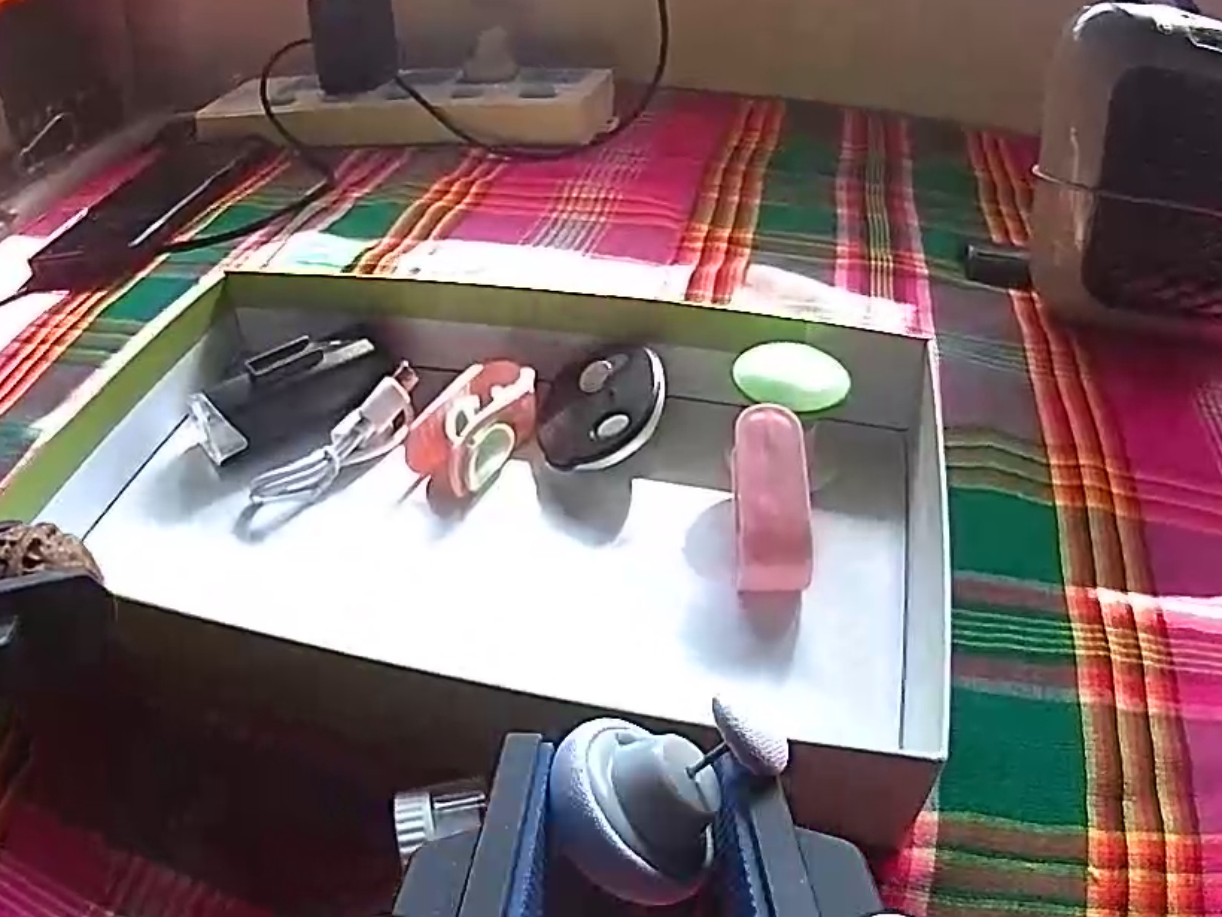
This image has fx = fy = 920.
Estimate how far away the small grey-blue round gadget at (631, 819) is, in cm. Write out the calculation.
Physical size ≈ 2.2 cm
Edge pixels: (619, 900), (645, 729)
Size in the image = √((645 - 619)² + (900 - 729)²) = 173 px
Distance = focal length × physical size / size in the image = 920 × 2.2 / 173 = 11.7 cm
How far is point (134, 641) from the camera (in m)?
0.199
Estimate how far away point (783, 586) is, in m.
0.227
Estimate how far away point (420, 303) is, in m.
0.292
